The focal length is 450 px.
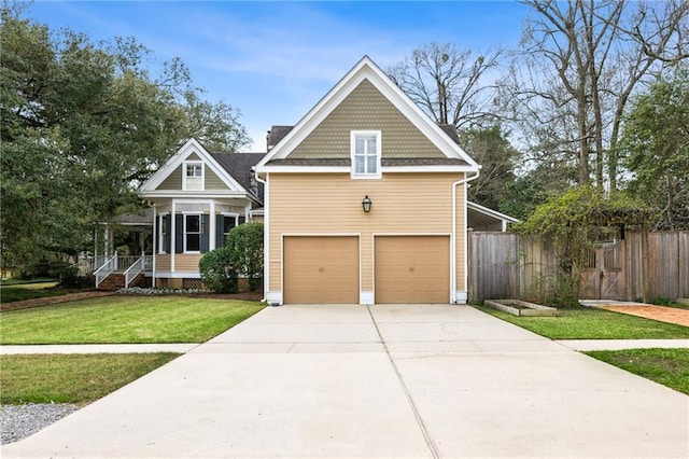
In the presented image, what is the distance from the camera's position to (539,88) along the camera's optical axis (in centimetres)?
2280

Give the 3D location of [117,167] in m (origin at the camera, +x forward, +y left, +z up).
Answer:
(16.86, 8.57, 2.34)

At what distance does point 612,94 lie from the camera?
2058 cm

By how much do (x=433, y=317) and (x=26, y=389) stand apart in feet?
25.4

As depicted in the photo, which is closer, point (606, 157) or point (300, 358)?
point (300, 358)

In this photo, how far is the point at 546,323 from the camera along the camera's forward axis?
9.05 metres

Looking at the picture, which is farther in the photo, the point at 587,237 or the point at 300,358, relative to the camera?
the point at 587,237

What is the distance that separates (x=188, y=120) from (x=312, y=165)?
1910 cm

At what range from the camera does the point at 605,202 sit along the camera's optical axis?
11758 millimetres

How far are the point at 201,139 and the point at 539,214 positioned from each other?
81.4 feet

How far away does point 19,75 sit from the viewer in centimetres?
1415

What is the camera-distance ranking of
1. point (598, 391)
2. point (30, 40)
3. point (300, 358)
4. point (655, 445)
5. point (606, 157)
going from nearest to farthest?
point (655, 445) → point (598, 391) → point (300, 358) → point (30, 40) → point (606, 157)

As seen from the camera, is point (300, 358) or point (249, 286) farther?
point (249, 286)

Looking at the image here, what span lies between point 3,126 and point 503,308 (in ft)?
50.5

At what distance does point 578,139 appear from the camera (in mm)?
20578

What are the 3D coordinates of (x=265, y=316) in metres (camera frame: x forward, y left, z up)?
(10.69, 1.90, -2.08)

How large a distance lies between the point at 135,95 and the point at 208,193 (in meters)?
4.55

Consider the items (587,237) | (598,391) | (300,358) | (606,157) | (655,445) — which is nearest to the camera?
(655,445)

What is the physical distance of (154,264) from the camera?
62.0 ft

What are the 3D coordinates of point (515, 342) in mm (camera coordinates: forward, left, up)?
(7359, -2817, -1857)

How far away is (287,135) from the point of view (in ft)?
42.6

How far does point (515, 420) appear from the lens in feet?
12.9

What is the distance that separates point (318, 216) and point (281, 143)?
2.35 m
